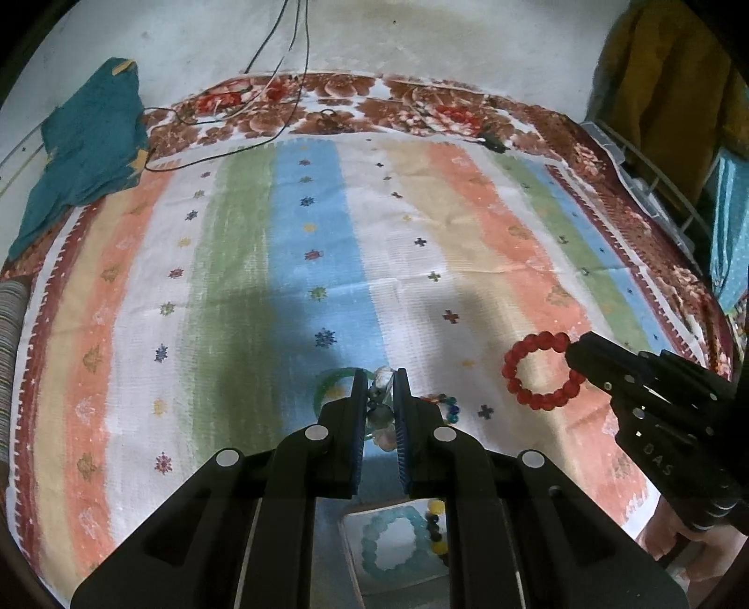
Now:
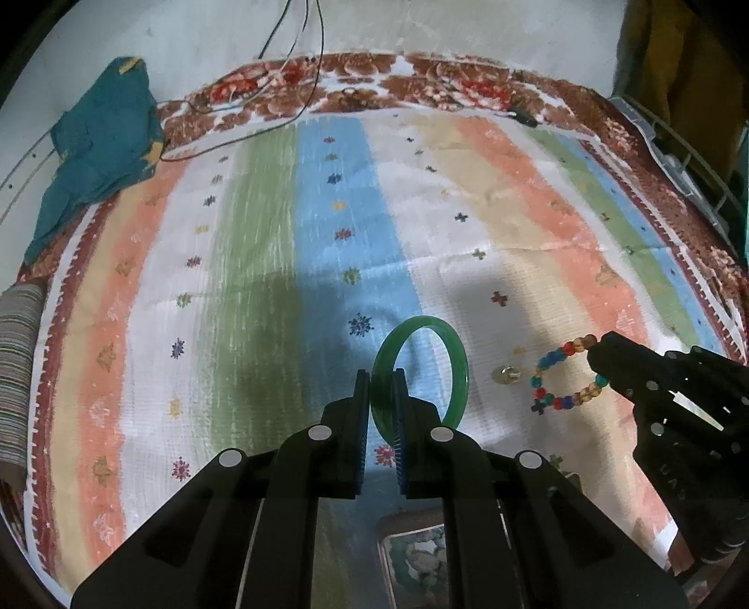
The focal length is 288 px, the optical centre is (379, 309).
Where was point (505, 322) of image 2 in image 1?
[455, 338]
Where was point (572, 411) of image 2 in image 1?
[518, 417]
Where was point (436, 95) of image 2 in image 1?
[410, 119]
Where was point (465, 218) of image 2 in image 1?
[424, 243]
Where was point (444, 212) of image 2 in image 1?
[405, 236]
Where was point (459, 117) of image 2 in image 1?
[429, 143]
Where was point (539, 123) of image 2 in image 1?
[507, 148]
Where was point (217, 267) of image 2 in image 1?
[198, 280]
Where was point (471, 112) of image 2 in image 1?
[441, 138]
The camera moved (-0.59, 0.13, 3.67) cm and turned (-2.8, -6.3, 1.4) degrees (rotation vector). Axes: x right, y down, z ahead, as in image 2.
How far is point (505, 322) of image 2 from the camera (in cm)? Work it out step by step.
Same point in image 1: (455, 338)
Lens distortion: too large to triangulate
Estimated depth ≈ 26.7 cm
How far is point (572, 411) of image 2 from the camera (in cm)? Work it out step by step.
Same point in image 1: (518, 417)
Lens distortion: too large to triangulate
Estimated depth ≈ 22.0 cm
